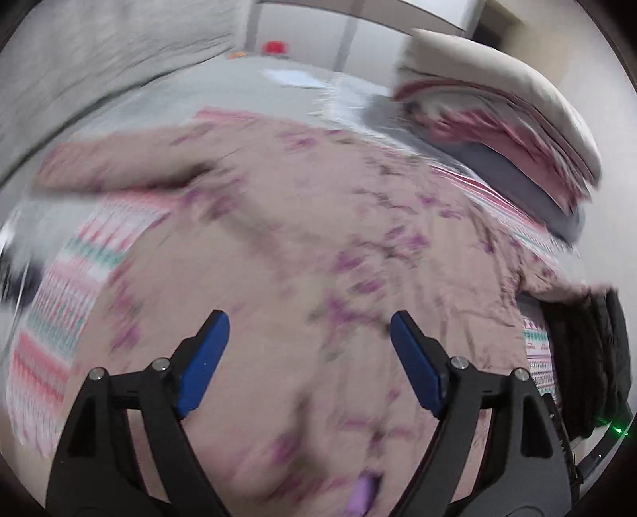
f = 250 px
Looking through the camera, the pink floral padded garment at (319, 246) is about 275 mm away.
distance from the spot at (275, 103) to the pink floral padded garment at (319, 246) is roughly 542 mm
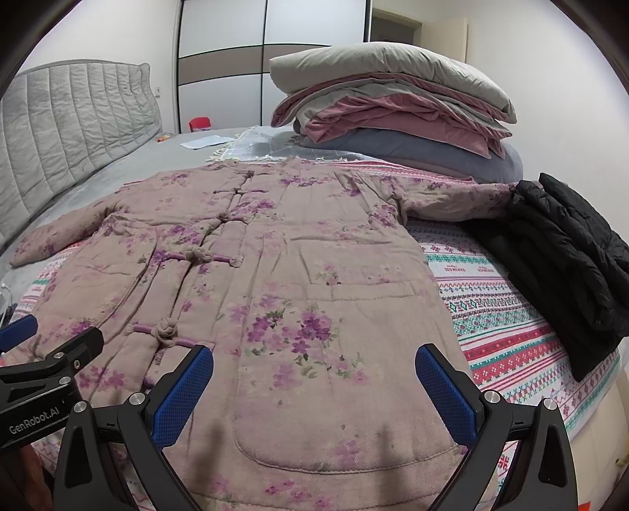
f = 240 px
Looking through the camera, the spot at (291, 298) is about 242 mm away.
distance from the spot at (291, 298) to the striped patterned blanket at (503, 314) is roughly 305 mm
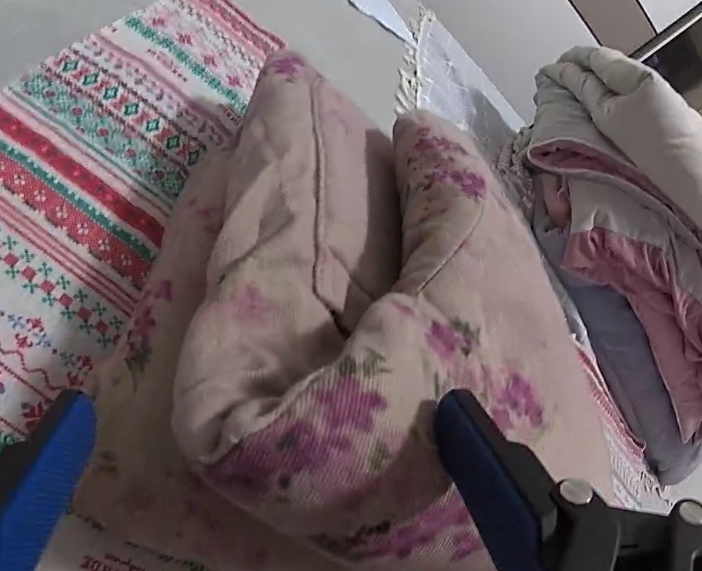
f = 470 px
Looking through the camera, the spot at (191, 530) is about 163 mm away.
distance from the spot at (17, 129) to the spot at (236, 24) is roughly 292 mm
